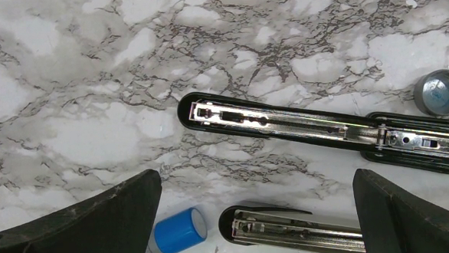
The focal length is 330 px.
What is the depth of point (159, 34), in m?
0.262
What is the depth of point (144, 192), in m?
0.129
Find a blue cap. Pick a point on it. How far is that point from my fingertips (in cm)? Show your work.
Where the fingertips would meet: pixel (257, 177), depth ≈ 14.9 cm
Blue cap: pixel (179, 231), depth ≈ 24.0 cm
Forward = object depth − fingertip depth = 24.0 − 14.9 = 9.1 cm
Right of the fingertips ≈ -6.1 cm
Down from the fingertips ≈ 5.1 cm
Distance = √(forward² + right² + down²) = √(9.1² + (-6.1)² + 5.1²) = 12.1 cm
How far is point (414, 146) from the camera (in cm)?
22.1
